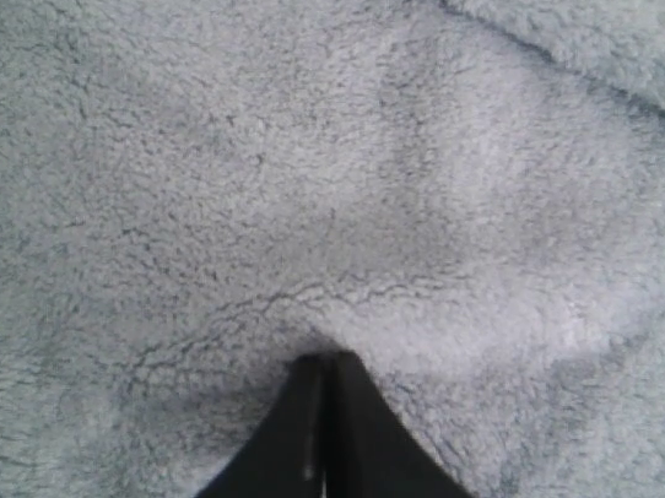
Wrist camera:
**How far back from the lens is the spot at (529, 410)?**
119 mm

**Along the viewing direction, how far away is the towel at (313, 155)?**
126 mm

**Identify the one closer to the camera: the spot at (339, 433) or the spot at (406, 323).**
The spot at (339, 433)

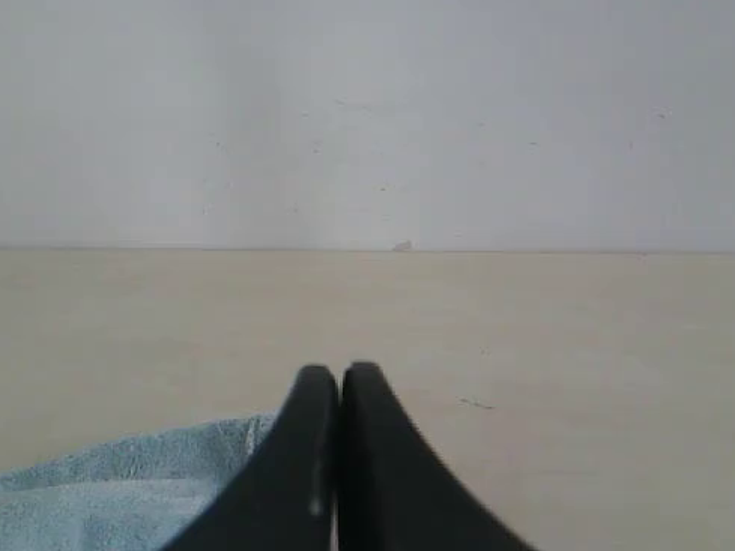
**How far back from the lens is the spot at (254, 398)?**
543 mm

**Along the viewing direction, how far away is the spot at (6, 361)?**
647 mm

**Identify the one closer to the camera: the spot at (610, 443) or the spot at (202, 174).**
The spot at (610, 443)

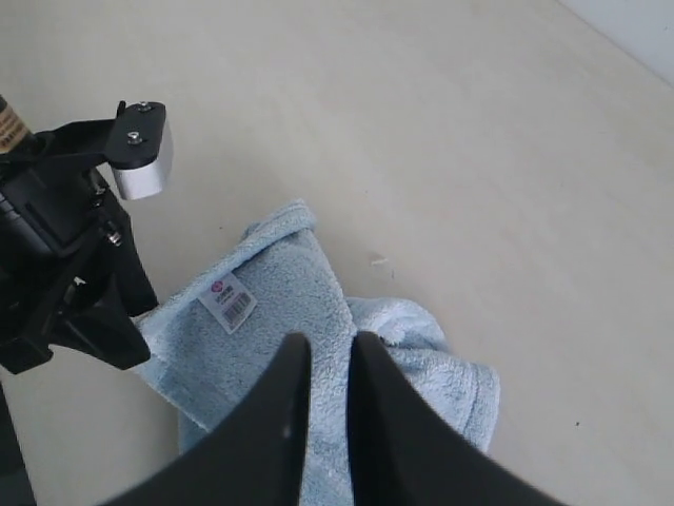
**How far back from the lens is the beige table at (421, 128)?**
553 mm

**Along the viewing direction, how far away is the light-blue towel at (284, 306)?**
350 mm

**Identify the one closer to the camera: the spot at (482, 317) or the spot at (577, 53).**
The spot at (482, 317)

